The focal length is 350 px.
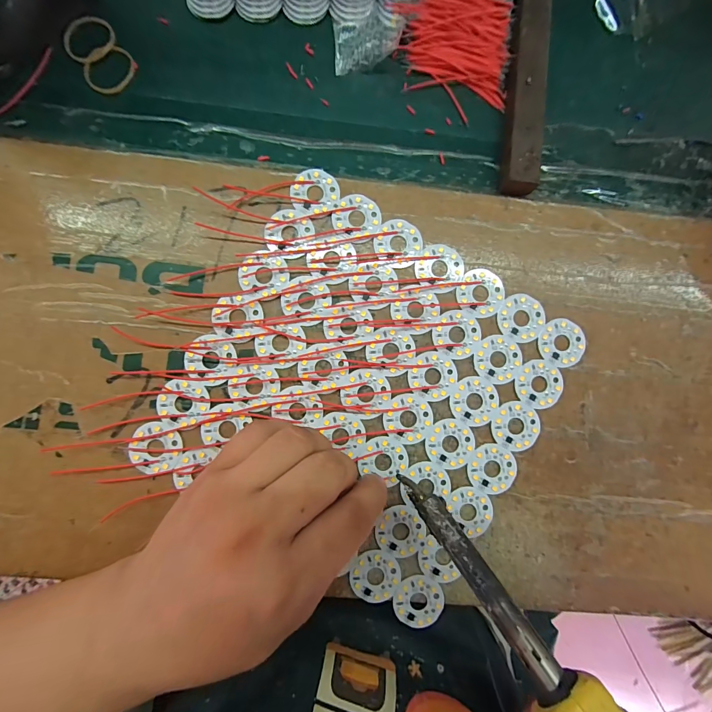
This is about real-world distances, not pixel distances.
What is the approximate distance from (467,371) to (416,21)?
0.223 meters

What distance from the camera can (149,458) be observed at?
208 mm

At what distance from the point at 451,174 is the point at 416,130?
0.122ft

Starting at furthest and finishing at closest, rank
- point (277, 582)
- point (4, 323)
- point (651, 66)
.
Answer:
point (651, 66), point (4, 323), point (277, 582)

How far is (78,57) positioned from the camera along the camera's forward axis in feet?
0.726

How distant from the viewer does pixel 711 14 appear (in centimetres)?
24.1

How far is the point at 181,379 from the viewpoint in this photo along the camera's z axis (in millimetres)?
211

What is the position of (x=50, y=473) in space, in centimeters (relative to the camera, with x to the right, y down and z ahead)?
(-17.9, 6.9, 20.4)

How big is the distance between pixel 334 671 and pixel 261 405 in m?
0.153

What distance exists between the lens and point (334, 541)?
14.4 centimetres

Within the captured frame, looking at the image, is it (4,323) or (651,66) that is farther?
(651,66)

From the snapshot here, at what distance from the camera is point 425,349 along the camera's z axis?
8.65 inches

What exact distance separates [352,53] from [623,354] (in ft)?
0.864

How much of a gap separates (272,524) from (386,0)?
0.316 metres

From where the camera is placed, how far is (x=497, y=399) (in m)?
0.220

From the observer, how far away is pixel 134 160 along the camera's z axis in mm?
219

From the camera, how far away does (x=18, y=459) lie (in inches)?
8.10

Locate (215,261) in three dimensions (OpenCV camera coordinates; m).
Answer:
(-0.087, -0.059, 0.217)

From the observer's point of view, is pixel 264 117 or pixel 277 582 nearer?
pixel 277 582

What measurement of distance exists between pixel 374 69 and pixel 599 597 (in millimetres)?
370

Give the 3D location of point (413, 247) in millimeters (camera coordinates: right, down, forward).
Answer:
(37, -69, 222)

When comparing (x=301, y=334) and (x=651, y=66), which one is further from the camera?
(x=651, y=66)

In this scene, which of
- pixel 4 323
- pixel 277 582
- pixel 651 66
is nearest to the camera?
pixel 277 582
